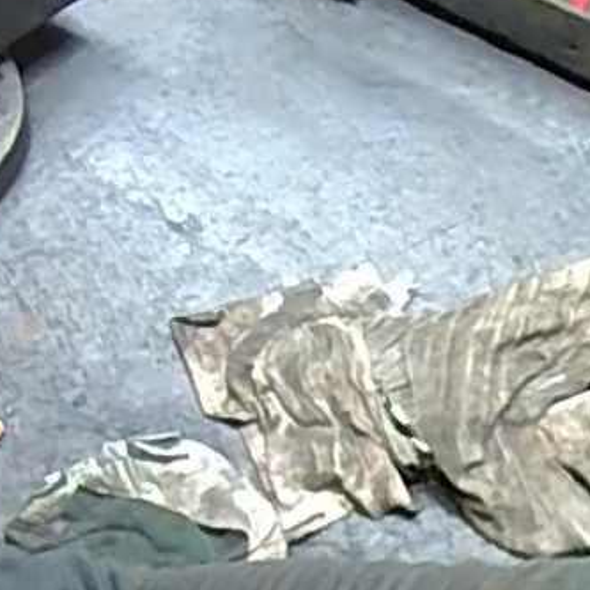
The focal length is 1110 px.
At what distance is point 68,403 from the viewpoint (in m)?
0.700

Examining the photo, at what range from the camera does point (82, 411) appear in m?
0.697

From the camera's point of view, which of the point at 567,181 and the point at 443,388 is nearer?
the point at 443,388

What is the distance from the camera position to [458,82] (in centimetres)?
87.6

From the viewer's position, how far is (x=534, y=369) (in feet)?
2.264

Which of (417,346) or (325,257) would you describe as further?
(325,257)

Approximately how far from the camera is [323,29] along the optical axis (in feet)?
3.042

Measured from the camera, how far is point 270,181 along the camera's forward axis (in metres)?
0.809

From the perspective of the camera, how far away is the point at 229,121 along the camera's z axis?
853 mm

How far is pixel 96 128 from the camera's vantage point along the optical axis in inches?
33.55

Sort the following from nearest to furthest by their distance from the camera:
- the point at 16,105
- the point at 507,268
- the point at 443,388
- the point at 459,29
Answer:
the point at 443,388
the point at 507,268
the point at 16,105
the point at 459,29

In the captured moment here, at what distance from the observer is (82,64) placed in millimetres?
905

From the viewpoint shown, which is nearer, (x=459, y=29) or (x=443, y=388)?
(x=443, y=388)

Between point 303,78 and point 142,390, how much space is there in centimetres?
31.5

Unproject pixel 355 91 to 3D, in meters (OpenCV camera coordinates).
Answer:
(0.047, -0.160, 0.869)

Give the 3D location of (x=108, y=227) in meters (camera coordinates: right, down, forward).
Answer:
(-0.133, -0.048, 0.785)

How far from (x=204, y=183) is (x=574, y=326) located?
28.0 centimetres

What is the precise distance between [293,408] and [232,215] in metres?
0.181

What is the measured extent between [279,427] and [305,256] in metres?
0.150

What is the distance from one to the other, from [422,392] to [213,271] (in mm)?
180

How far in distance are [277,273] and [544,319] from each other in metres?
0.178

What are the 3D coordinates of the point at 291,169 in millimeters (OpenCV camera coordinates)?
(-3, -93, 818)

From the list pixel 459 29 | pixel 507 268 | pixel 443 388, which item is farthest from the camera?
pixel 459 29
